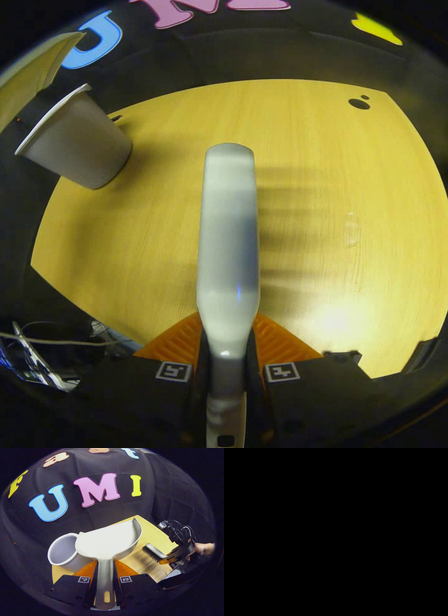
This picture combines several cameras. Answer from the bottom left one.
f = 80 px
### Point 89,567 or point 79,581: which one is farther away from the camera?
Point 89,567

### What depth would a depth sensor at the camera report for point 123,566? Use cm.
About 11.0 centimetres

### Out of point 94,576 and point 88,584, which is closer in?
Point 88,584

